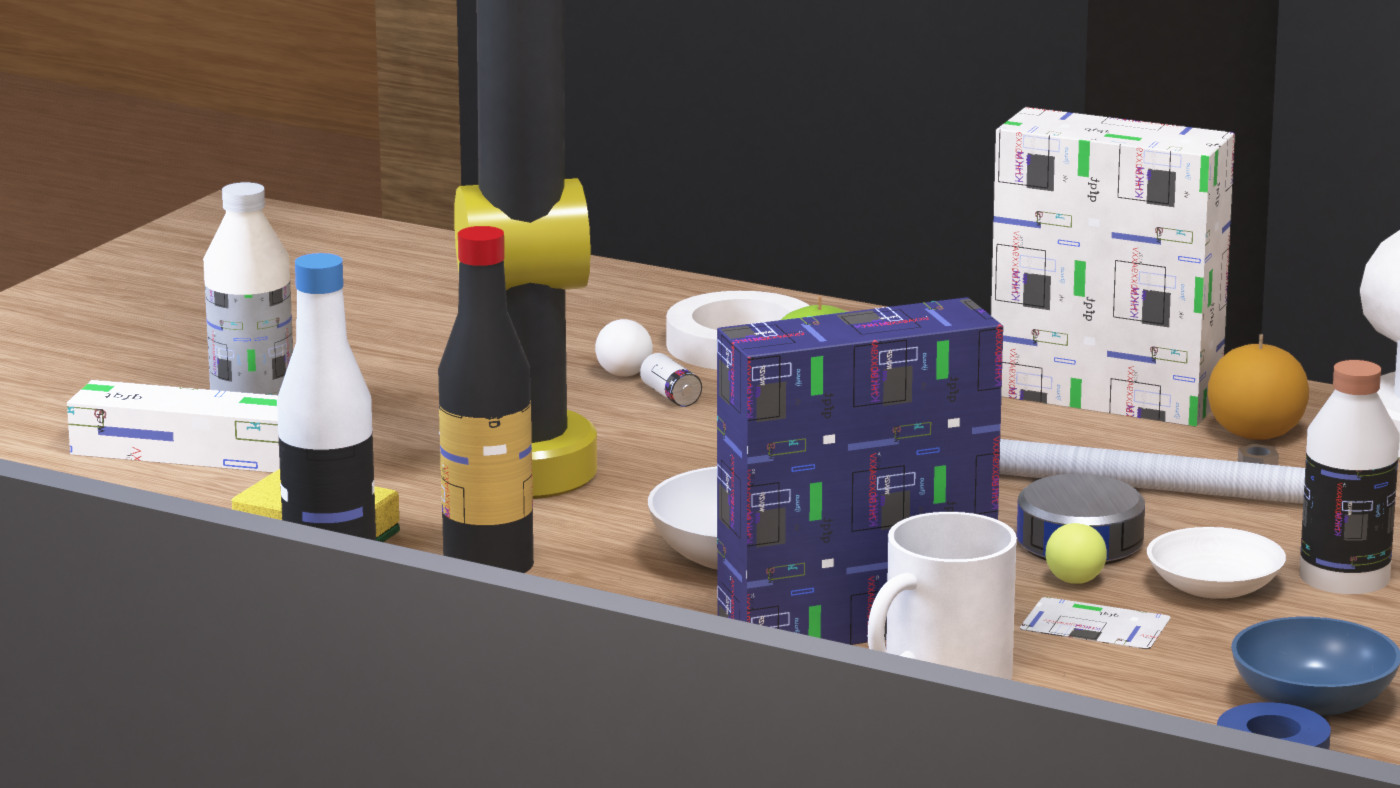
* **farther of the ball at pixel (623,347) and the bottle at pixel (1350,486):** the ball
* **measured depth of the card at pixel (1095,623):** 2.47 m
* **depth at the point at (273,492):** 2.60 m
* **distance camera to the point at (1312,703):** 2.31 m
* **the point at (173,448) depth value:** 2.72 m
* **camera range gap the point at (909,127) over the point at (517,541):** 0.96 m
